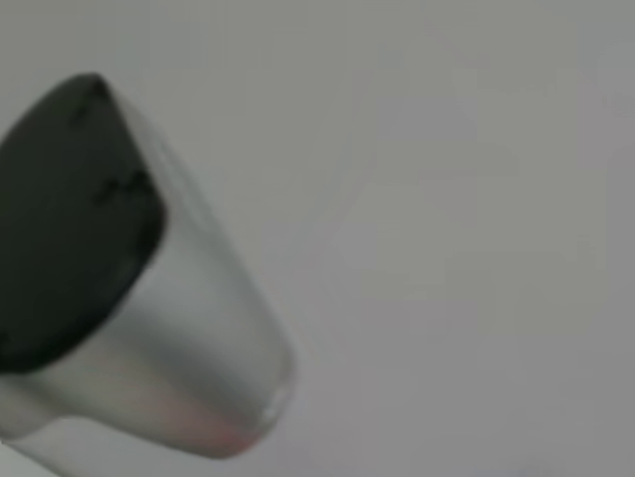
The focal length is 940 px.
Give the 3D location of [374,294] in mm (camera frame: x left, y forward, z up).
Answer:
(-29, 473, -28)

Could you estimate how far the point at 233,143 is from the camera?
0.497 metres

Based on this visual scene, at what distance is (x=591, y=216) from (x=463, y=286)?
0.074 meters

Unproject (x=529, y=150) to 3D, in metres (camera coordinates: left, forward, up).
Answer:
(-0.092, 0.404, 0.038)

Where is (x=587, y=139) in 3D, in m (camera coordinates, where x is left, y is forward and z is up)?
(-0.112, 0.389, 0.041)

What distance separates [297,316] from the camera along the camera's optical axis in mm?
506

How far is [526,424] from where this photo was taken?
441 mm

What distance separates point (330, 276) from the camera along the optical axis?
0.486 metres

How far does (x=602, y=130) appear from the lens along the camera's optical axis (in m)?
0.384

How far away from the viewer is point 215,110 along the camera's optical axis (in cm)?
49.7

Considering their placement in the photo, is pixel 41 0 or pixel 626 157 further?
pixel 41 0

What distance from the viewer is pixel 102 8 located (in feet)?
1.696

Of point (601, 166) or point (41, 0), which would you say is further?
point (41, 0)

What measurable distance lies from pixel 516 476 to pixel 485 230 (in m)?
0.122

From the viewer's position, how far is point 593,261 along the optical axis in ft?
1.314

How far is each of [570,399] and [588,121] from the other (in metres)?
0.128

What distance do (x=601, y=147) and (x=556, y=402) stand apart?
0.397 feet

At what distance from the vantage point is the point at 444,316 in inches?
17.82

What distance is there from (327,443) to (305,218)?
0.419 ft

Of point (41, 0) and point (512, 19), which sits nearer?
point (512, 19)

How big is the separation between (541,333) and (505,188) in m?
0.069
